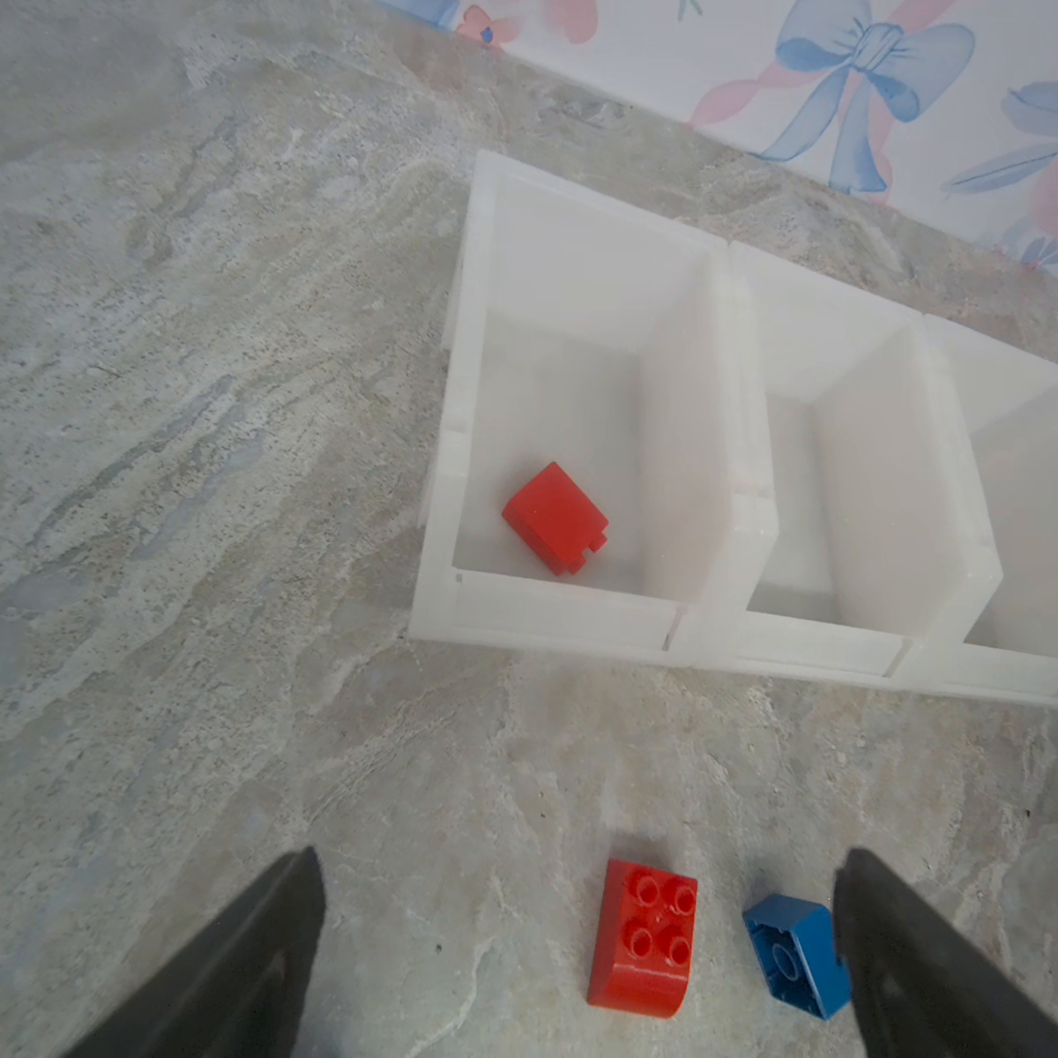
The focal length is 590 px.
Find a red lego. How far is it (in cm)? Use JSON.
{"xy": [646, 935], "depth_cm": 21.9}
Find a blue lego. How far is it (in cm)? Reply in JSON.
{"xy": [787, 923], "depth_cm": 23.6}
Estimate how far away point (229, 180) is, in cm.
29.0
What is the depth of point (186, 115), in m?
0.293
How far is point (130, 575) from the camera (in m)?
0.220
